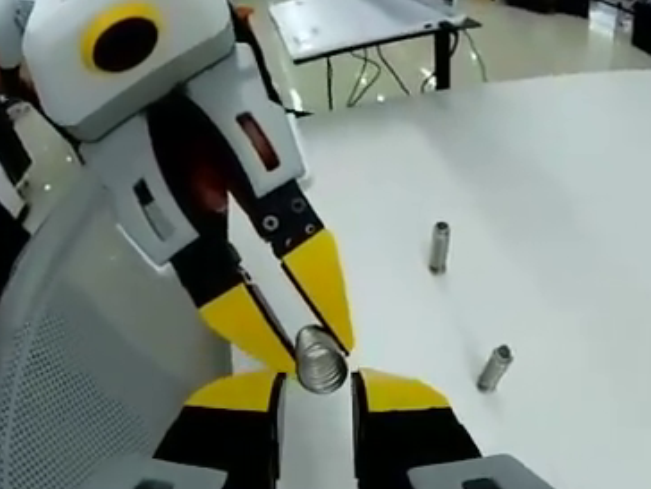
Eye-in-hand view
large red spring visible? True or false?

false

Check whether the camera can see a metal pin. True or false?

true

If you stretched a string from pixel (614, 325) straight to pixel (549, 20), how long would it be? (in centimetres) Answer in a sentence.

The distance is about 464.7 cm.

